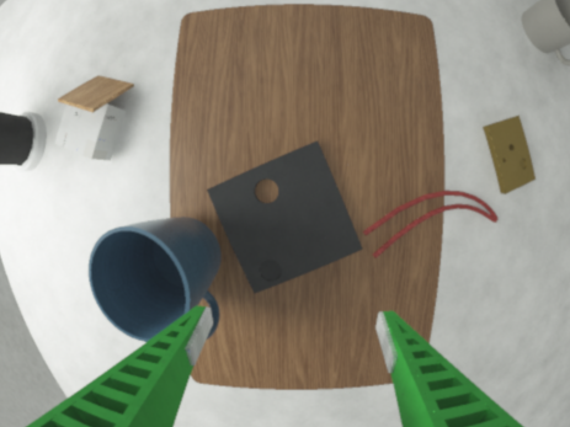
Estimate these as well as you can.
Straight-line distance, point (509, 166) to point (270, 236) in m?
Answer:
0.30
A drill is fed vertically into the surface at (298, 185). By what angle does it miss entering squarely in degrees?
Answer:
0
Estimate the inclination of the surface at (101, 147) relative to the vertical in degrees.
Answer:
1
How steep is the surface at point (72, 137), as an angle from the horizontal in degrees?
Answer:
0
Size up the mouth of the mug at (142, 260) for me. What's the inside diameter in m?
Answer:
0.09
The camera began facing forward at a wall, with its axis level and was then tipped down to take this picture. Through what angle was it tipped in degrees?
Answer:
83
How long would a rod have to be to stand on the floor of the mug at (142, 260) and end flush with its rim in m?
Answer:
0.11
